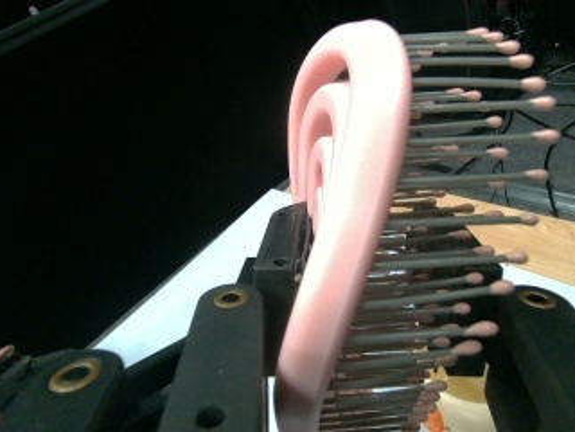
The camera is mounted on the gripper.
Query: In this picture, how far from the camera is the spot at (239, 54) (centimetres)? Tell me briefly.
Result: In this image, the depth of the spot at (239, 54) is roughly 126.0 cm.
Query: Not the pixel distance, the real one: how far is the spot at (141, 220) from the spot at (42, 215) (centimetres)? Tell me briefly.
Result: The Euclidean distance from the spot at (141, 220) to the spot at (42, 215) measures 24.4 cm.
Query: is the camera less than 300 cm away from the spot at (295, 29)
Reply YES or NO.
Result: YES
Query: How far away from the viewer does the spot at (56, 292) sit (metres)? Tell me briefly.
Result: The spot at (56, 292) appears at a camera distance of 1.055 m.
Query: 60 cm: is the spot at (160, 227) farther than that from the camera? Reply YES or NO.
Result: YES
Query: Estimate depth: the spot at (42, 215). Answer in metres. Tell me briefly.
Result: From the viewpoint of this photo, the spot at (42, 215) is 1.000 m away.
